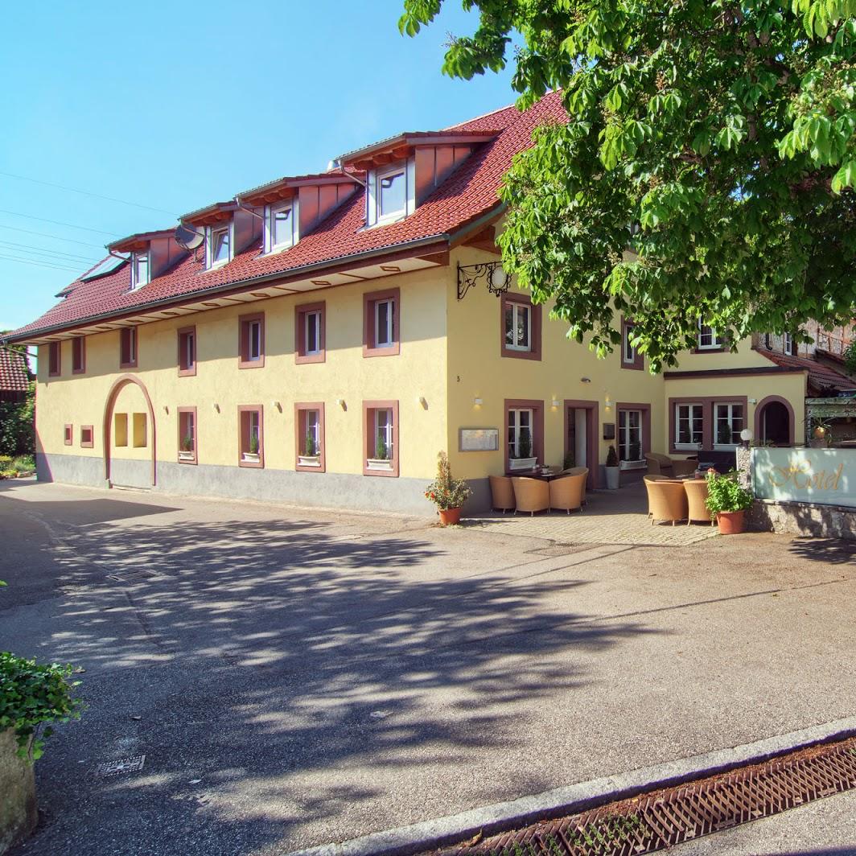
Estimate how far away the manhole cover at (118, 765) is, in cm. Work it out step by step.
Edges: (97, 771), (145, 761)
True size ≈ 26.8 cm
Size in the image = √((145 - 97)² + (771 - 761)²) = 49 px
Focal length ≈ 710 px
Depth = focal length · true size / size in the image = 710 · 26.8 / 49 = 388.3 cm
